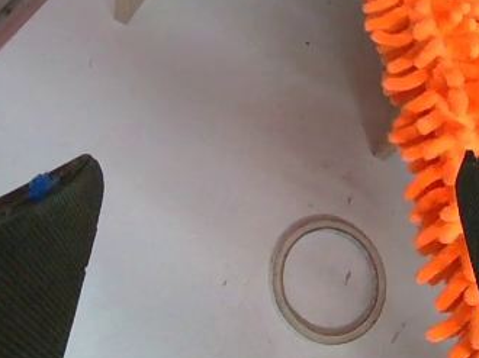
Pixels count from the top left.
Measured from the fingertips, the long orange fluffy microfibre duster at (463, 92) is 15.6 cm away.
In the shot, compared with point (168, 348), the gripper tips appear higher.
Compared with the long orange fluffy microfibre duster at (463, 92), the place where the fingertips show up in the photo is lower.
